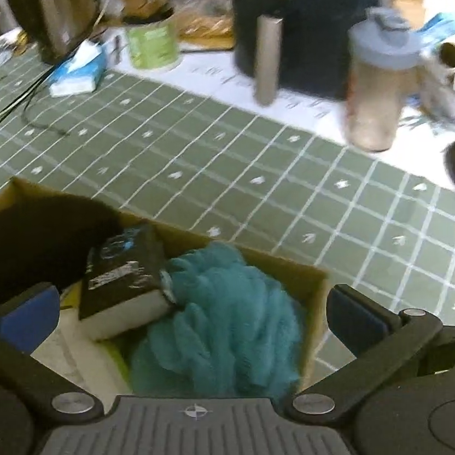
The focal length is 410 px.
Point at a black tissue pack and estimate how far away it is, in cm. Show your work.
Pixel: (123, 273)
Edges: (78, 299), (166, 264)
Size in the image = √((166 − 78)² + (299 − 264)²) = 95 px
True size ≈ 5.2 cm
Distance from the camera = focal length × true size / size in the image = 410 × 5.2 / 95 = 22.4 cm
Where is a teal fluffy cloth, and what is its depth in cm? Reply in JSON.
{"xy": [228, 322], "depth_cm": 17.5}
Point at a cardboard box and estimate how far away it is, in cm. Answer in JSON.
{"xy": [315, 316], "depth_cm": 20.7}
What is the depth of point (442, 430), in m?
0.049
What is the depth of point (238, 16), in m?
0.590
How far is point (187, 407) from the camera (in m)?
0.057
